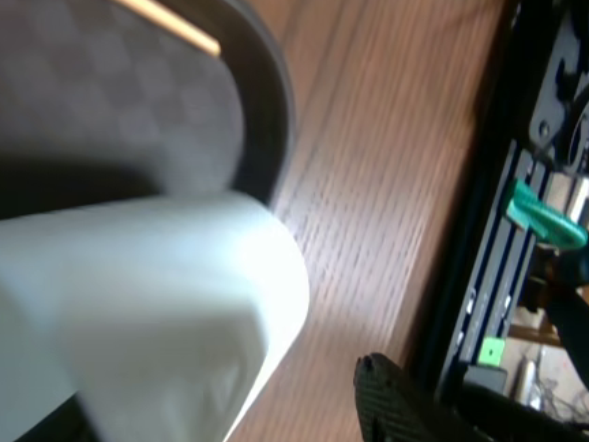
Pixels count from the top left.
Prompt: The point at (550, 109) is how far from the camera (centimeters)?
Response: I'd say 26.7 centimeters.

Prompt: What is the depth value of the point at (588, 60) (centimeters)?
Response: The camera is 28.0 centimeters from the point at (588, 60).

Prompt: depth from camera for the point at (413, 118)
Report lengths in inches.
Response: Around 9.3 inches.

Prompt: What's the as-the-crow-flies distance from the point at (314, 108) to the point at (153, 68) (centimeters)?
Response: I'd say 7.5 centimeters.

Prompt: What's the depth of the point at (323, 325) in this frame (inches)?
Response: The camera is 8.6 inches from the point at (323, 325).

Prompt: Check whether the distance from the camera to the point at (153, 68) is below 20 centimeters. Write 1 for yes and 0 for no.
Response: 1

